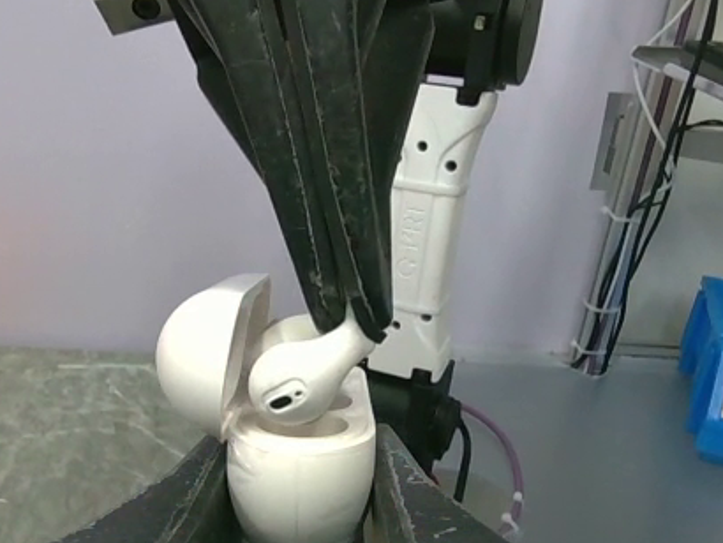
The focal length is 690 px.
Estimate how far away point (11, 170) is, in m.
0.740
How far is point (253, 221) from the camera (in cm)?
76.7
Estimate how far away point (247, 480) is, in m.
0.107
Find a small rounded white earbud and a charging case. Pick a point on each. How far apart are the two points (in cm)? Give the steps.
Small rounded white earbud: pixel (295, 376), depth ≈ 10.2 cm
Charging case: pixel (298, 482), depth ≈ 10.0 cm
Offset in the image plane ≈ 1.5 cm
Depth offset = 10.2 − 10.0 = 0.2 cm
Total distance = √(offset in the image plane² + depth offset²) = √(1.5² + 0.2²) = 1.5 cm
